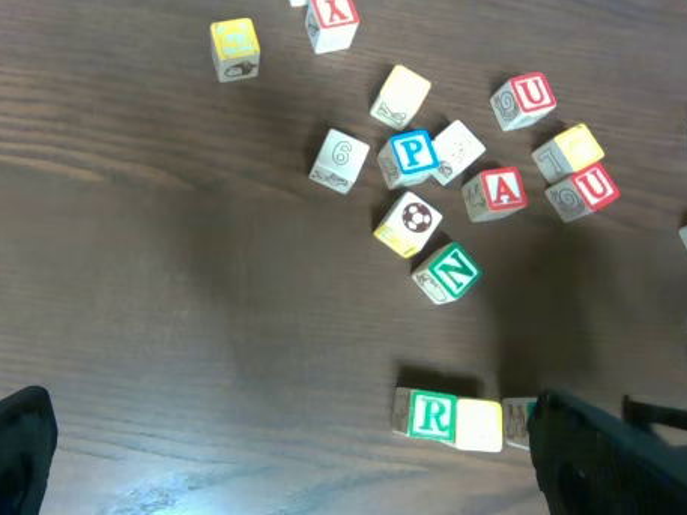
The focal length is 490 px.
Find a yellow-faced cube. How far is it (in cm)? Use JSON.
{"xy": [478, 424], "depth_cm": 30.1}
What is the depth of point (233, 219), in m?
0.34
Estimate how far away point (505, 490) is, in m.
0.32
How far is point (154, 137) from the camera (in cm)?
35.0
